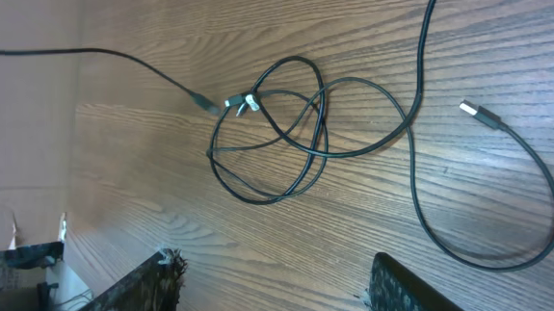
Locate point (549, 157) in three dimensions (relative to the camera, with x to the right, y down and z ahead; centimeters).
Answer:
(19.5, 0.1, 21.9)

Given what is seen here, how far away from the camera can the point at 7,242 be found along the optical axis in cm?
75.3

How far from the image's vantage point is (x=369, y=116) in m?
0.306

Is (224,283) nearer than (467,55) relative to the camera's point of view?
No

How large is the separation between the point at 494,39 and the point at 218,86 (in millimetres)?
331

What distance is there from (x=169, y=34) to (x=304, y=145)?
0.349 m

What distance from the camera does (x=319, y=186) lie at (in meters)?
0.340

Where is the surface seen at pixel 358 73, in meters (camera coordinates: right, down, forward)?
(0.083, -0.083, 0.314)

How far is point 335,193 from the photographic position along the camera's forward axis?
0.327 metres

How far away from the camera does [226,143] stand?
43.7 cm

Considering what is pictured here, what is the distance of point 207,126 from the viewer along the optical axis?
46.4 centimetres

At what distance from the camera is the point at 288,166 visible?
1.207ft

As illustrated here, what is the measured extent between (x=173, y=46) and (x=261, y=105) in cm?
23.8

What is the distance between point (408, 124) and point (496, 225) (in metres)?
0.105

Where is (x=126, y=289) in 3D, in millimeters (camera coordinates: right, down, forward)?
(-33, 29, 68)

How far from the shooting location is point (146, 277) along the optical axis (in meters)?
0.074

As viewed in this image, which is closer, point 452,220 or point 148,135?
point 452,220

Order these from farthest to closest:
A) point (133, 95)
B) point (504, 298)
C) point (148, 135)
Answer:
point (133, 95), point (148, 135), point (504, 298)

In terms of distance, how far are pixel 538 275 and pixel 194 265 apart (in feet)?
1.352

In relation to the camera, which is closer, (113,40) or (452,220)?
(452,220)

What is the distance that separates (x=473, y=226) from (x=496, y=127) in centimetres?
8.0

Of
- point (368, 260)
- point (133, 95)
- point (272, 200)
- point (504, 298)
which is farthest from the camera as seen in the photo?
point (133, 95)

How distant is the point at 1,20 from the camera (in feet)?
2.269
